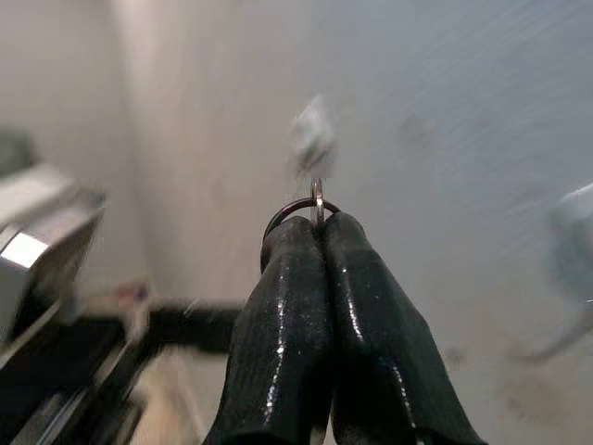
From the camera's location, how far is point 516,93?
15.8cm

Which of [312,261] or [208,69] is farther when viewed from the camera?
[208,69]

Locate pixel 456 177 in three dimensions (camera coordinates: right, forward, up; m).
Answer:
(0.083, 0.191, 0.021)

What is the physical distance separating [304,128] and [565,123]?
0.192 m

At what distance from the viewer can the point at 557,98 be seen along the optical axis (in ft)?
0.473

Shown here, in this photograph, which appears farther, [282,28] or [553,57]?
[282,28]

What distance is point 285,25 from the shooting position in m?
0.319

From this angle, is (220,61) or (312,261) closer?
(312,261)

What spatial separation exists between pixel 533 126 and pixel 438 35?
6.8cm

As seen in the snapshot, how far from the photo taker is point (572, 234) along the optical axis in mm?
147

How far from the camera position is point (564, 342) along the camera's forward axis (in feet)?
0.520

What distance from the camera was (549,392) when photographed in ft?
0.554

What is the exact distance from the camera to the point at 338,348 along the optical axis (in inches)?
2.36

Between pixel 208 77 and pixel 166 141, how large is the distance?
0.359 m

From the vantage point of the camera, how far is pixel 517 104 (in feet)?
0.518

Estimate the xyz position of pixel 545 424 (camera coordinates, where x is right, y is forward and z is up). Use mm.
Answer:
(117, 174, -96)

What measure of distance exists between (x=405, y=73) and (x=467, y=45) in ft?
0.133
